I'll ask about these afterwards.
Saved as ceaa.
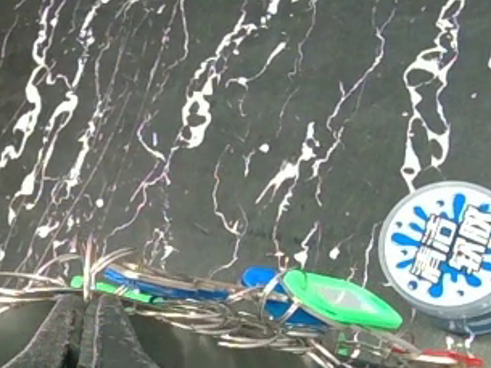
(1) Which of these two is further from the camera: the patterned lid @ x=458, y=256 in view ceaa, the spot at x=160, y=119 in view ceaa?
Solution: the spot at x=160, y=119 in view ceaa
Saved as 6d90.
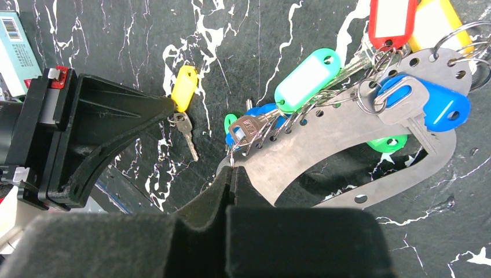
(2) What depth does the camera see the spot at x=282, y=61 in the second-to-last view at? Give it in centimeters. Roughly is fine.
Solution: 51 centimeters
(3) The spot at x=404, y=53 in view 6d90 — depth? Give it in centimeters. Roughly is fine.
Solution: 13 centimeters
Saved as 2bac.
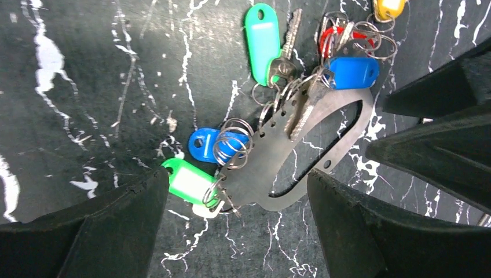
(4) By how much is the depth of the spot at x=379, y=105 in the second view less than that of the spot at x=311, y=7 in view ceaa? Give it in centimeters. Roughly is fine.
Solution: 38 centimeters
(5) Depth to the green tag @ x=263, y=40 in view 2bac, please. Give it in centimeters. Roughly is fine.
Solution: 15 centimeters
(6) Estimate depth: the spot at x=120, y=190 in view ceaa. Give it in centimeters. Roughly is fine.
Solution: 53 centimeters
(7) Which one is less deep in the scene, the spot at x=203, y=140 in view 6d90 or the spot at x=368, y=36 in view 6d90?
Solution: the spot at x=368, y=36 in view 6d90
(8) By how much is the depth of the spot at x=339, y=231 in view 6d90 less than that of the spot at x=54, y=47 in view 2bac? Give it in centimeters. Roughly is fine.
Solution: 9 centimeters
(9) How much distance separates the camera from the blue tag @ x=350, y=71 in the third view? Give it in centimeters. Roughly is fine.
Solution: 17 centimeters
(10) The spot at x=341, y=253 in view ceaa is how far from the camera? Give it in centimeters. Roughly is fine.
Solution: 44 centimeters
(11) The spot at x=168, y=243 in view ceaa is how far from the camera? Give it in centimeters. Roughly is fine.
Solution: 49 centimeters
